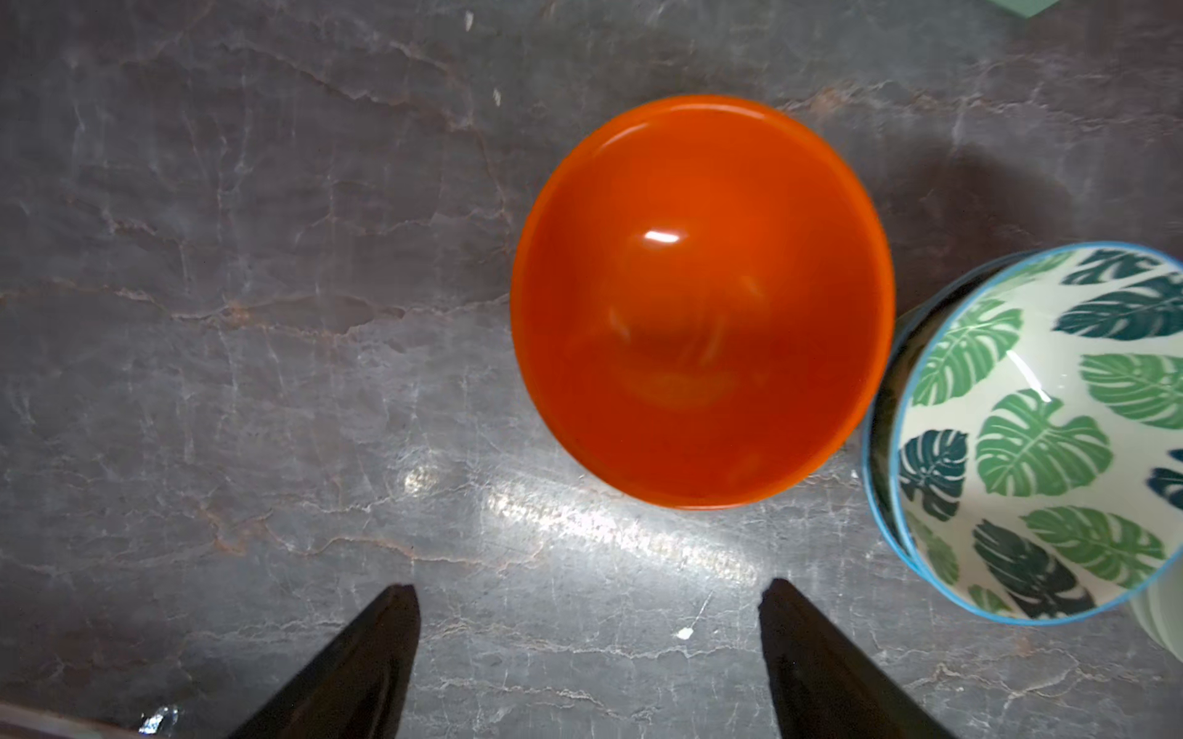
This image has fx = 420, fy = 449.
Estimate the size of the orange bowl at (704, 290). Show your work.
Real size ≈ 11.0 cm
Opposite edges: (511, 302), (893, 302)
Size in pixels = 893 - 511 = 382 px
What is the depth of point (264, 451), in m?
0.188
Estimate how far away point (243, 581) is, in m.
0.195
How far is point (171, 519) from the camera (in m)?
0.189
